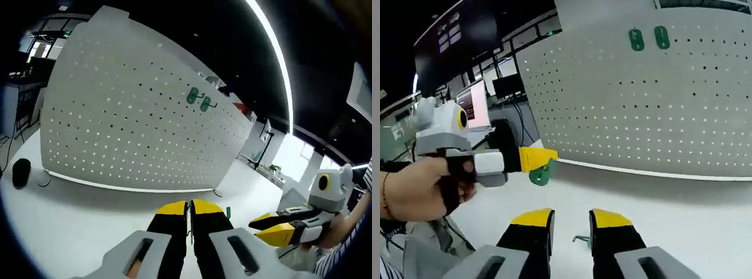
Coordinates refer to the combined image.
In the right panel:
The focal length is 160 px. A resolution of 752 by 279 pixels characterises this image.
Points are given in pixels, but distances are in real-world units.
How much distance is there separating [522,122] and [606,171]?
2109mm

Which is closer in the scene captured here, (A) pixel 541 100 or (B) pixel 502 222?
(B) pixel 502 222

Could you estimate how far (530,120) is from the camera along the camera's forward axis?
2.330 m

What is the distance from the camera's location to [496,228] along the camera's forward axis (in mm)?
328

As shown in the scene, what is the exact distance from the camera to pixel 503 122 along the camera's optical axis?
8.251 ft

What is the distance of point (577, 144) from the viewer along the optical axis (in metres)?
0.466

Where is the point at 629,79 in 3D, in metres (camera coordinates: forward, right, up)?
(0.297, 0.128, 0.120)

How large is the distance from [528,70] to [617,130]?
0.298 m

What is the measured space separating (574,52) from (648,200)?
14.45 inches

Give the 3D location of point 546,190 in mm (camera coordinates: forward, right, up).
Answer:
(428, -53, -140)

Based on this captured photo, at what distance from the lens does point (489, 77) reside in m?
5.046

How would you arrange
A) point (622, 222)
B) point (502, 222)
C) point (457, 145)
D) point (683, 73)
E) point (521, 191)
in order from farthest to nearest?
point (521, 191) → point (502, 222) → point (683, 73) → point (457, 145) → point (622, 222)

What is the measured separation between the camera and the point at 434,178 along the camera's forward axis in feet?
0.440

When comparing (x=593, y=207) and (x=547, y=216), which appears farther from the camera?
(x=593, y=207)

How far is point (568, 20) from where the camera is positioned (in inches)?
93.15

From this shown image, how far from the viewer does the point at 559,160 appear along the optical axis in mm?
547

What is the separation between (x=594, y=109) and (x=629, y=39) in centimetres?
18.3

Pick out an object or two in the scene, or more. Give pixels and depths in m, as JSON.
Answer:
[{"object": "small metal hook", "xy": [580, 238], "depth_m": 0.269}, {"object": "white perforated mounting board", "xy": [660, 99], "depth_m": 0.278}]
